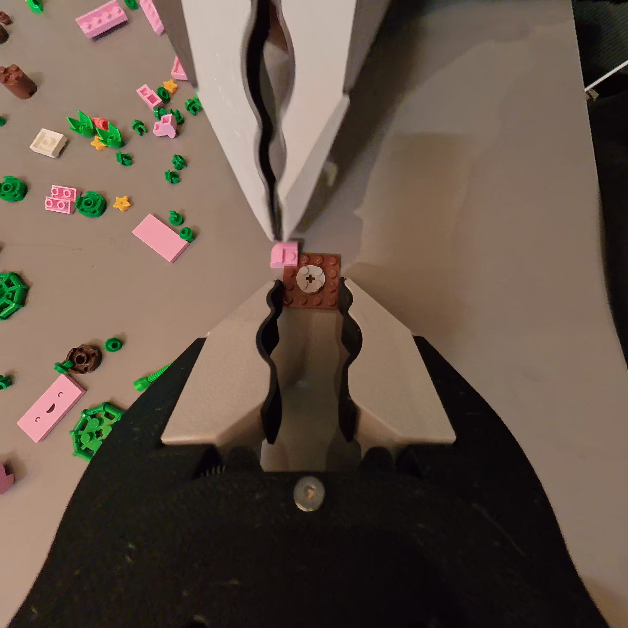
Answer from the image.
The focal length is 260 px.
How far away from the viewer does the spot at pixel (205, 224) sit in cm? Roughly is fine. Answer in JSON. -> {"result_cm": 16}
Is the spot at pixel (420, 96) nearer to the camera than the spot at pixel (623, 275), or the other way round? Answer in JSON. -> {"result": "spot at pixel (623, 275)"}
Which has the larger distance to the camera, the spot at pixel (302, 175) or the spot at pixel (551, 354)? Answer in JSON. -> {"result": "spot at pixel (551, 354)"}
